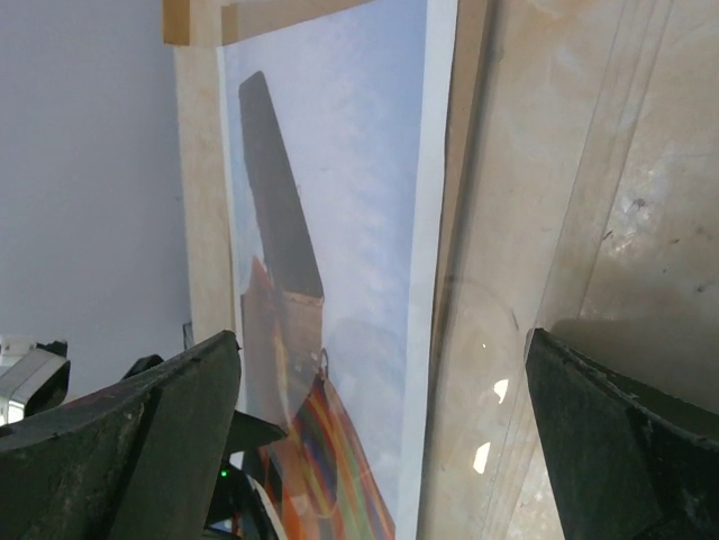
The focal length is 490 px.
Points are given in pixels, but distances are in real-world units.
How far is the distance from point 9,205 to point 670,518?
743mm

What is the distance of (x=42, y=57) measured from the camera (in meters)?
0.58

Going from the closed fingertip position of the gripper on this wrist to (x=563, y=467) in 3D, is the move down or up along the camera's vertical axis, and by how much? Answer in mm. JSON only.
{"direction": "down", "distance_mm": 26}

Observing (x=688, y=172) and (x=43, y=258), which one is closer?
(x=688, y=172)

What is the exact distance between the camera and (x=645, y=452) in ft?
0.25

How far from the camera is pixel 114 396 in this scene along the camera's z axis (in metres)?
0.10

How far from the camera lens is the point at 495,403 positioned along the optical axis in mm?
169

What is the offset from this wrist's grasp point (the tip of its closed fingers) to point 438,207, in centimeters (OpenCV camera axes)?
(2.2, -4.5, 3.0)

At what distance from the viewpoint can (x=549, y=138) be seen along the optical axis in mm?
134

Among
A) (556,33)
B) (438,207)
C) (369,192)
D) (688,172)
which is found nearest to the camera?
(688,172)

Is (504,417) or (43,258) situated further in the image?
(43,258)

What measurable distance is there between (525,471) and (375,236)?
4.51 inches

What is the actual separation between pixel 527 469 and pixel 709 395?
7.2cm

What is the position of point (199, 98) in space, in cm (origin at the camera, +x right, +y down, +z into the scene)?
(-16.1, -17.3, 50.4)

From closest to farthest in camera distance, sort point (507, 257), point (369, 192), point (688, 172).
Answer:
point (688, 172) < point (507, 257) < point (369, 192)

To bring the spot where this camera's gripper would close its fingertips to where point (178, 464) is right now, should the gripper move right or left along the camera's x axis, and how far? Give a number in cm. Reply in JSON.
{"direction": "left", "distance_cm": 4.6}

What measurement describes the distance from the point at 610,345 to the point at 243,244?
34.1 cm

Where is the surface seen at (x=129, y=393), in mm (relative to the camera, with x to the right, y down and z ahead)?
(-44, 24, 97)

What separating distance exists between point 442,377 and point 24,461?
0.506 feet

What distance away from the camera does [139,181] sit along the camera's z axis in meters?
0.68

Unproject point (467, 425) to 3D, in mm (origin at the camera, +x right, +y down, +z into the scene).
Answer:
(42, 61, 186)

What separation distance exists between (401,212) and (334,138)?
0.07 m

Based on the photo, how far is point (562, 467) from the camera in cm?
11.4

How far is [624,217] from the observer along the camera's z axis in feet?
0.39

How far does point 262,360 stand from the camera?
0.42 meters

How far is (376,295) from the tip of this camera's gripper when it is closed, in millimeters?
80

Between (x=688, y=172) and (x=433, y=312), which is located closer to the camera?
(x=688, y=172)
